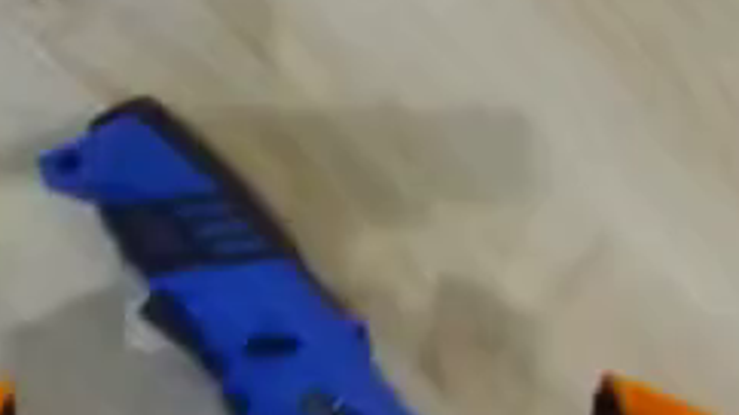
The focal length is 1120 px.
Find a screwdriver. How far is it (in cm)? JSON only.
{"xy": [270, 382], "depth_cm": 36.1}
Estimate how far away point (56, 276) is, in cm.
38.0
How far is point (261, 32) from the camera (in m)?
0.38
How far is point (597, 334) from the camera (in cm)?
42.5
